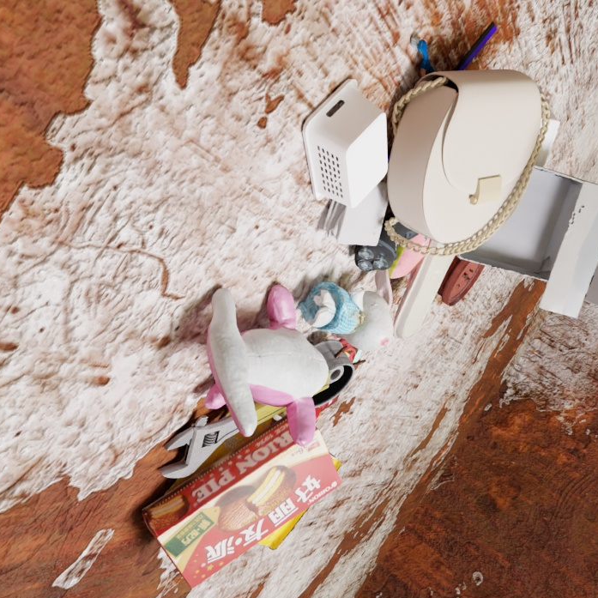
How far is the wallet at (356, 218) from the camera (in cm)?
94.8
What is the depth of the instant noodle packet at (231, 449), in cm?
107.6
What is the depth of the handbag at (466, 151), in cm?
96.3
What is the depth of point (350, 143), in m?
0.794
